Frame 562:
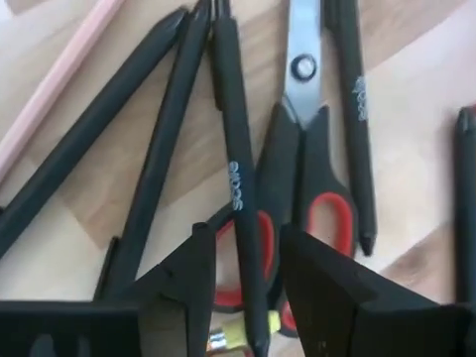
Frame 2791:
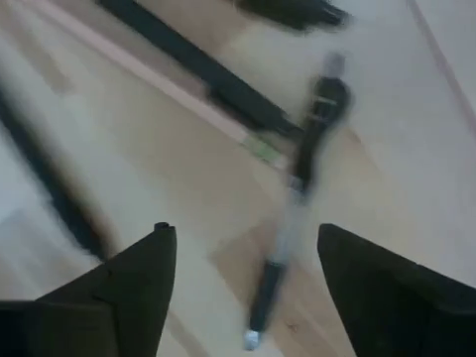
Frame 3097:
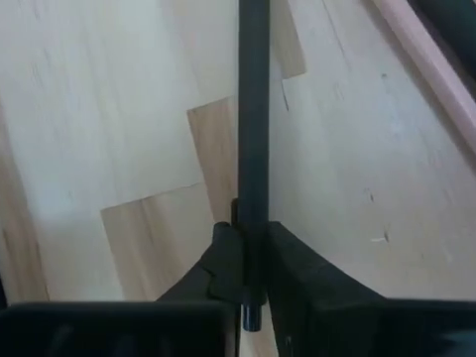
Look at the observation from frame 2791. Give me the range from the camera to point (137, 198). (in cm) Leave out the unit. 15.2
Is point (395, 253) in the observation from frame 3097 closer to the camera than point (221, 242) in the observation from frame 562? yes
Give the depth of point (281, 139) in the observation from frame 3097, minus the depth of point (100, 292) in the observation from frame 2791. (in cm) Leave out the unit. 2.0
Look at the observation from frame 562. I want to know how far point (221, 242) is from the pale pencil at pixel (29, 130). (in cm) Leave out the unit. 8.8
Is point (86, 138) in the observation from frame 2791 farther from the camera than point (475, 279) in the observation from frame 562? no
